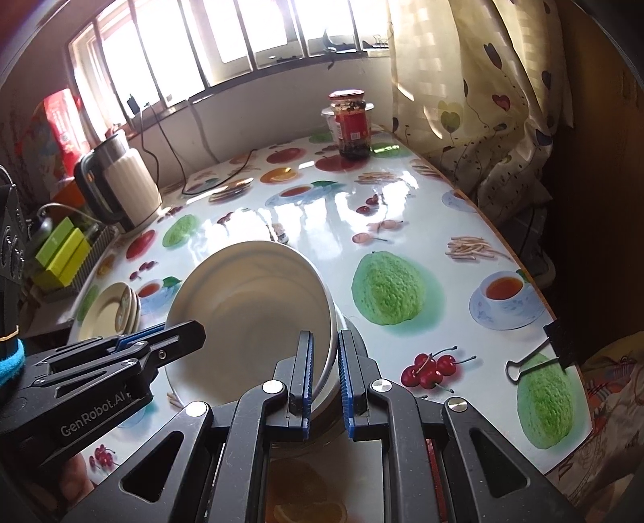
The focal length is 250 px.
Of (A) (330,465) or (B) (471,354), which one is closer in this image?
(A) (330,465)

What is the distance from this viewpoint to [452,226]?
0.276 metres

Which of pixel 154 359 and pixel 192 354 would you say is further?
pixel 192 354

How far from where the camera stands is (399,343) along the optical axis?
0.201 m

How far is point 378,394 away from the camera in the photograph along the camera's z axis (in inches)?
2.90

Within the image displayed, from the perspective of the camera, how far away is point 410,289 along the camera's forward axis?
0.768 ft

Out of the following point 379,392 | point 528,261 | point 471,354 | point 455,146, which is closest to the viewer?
point 379,392

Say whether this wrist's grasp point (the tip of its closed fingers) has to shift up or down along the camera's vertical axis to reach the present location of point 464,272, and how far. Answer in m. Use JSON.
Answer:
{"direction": "up", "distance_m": 0.037}

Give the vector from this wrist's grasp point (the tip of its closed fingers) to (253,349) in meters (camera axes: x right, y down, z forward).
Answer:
(-0.048, 0.017, 0.032)

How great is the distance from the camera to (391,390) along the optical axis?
7.5 cm

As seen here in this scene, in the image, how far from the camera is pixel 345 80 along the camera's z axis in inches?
20.08

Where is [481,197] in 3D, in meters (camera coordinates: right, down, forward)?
(0.364, -0.173, 0.459)

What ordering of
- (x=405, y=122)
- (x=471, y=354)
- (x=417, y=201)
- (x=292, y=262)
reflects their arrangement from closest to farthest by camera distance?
1. (x=292, y=262)
2. (x=471, y=354)
3. (x=417, y=201)
4. (x=405, y=122)

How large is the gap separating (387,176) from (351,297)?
0.801 feet

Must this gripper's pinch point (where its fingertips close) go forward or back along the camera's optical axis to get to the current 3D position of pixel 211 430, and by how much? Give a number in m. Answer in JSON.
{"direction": "back", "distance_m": 0.070}

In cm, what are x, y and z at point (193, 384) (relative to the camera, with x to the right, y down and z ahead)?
(-8.2, 7.1, 13.2)

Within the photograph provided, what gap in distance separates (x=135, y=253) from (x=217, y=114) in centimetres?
43.0

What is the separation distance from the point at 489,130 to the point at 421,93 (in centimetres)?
17.8

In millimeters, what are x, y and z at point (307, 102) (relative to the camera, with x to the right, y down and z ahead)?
(-38, -458, 549)

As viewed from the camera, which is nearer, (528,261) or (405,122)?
(405,122)

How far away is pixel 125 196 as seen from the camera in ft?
1.305

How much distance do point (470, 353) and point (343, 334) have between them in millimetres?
140

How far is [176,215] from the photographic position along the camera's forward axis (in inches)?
17.97

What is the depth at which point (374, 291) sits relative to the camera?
9.50 inches

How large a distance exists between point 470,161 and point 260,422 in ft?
1.977

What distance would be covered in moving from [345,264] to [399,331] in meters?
0.099

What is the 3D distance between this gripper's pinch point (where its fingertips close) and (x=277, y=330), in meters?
0.044
